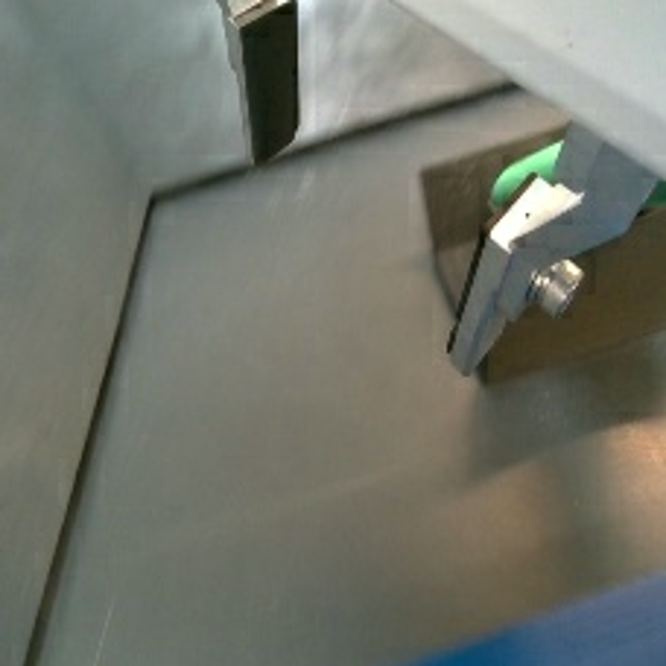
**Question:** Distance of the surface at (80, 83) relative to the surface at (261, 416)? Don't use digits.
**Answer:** Twelve inches.

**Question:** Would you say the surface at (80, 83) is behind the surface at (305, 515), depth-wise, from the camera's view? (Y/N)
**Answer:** Y.

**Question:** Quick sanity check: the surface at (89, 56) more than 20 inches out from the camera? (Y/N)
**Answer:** N.

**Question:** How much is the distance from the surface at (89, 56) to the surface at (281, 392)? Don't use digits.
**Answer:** Twelve inches.

